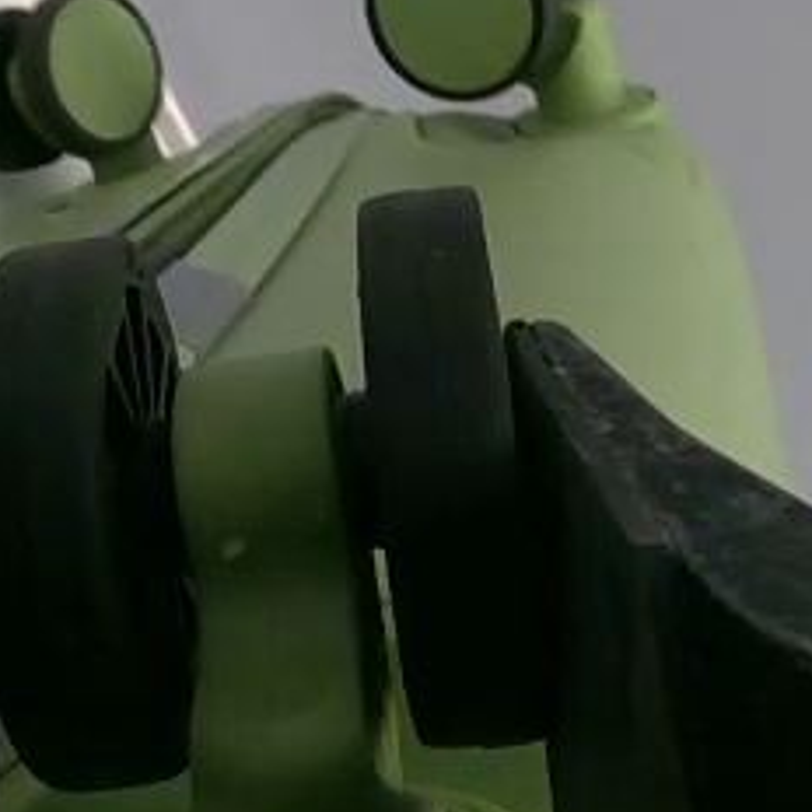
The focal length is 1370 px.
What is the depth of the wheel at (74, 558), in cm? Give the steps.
True span ≈ 4.7 cm
Edges: (59, 248), (86, 790)
Span in pixels = √((86 − 59)² + (790 − 248)²) = 543 px
Depth = focal length × true span ÷ span in pixels = 1370 × 4.7 ÷ 543 = 11.9 cm
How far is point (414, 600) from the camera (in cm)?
11.3
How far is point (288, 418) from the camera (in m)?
0.124
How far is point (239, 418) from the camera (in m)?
0.125
